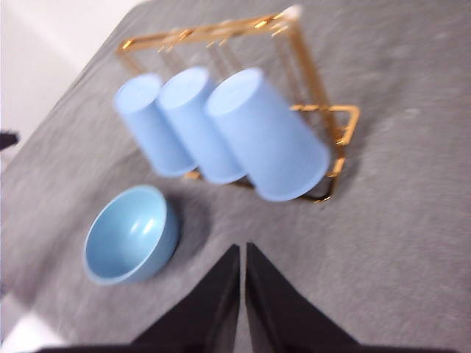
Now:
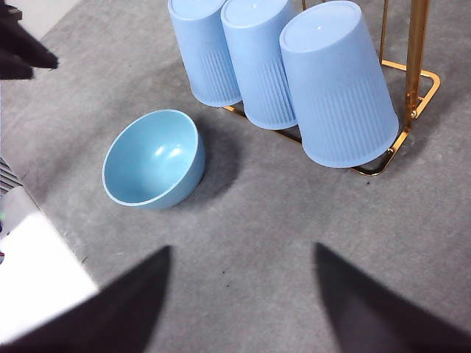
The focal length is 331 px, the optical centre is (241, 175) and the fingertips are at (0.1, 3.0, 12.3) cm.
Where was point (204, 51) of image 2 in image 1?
[154, 132]
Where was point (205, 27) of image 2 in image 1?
[150, 113]
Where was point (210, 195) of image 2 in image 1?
[188, 255]
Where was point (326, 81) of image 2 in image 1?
[253, 131]
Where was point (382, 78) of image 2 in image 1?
[297, 118]
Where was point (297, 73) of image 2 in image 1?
[229, 130]
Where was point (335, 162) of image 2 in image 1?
[284, 195]
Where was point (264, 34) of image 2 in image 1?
[196, 107]
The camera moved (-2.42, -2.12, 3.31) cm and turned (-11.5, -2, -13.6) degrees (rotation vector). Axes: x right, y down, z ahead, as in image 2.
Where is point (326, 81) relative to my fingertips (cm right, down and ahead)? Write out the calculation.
Same point in image 1: (253, 131)
Lens distortion: small
With the camera's turn undone = (253, 131) rotated by (11.5, 2, 13.6) degrees = (284, 67)
Shift in x = 284 - 326 = -42 px
Pixels from centre = 284 - 241 = 43 px
Depth = (focal length · move right - pixels from centre · move ahead) / shift = (331 · (-2.42) - 43 · 3.31) / (-42) = (-801.02 - 142.33) / (-42) = -943.35 / (-42) = 22.5 cm
Right of the camera = (x - centre x) · depth / focal length = (326 - 241) · 22.5 / 331 = 5.8 cm
Down from the camera = (y - centre y) · depth / focal length = (81 - 175) · 22.5 / 331 = -6.4 cm
Offset = (right, down, depth) - fingertips = (5.8, -6.4, 22.5) - (0.1, 3.0, 12.3) = (5.7, -9.4, 10.2) cm
Between the fingers? no
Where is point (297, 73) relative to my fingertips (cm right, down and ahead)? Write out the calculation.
Same point in image 1: (229, 130)
Lens distortion: small
With the camera's turn undone = (229, 130) rotated by (11.5, 2, 13.6) degrees = (260, 60)
Shift in x = 260 - 297 = -37 px
Pixels from centre = 260 - 241 = 19 px
Depth = (focal length · move right - pixels from centre · move ahead) / shift = (331 · (-2.42) - 19 · 3.31) / (-37) = (-801.02 - 62.89) / (-37) = -863.91 / (-37) = 23.3 cm
Right of the camera = (x - centre x) · depth / focal length = (297 - 241) · 23.3 / 331 = 3.9 cm
Down from the camera = (y - centre y) · depth / focal length = (73 - 175) · 23.3 / 331 = -7.2 cm
Offset = (right, down, depth) - fingertips = (3.9, -7.2, 23.3) - (0.1, 3.0, 12.3) = (3.8, -10.2, 11.0) cm
Between the fingers? no
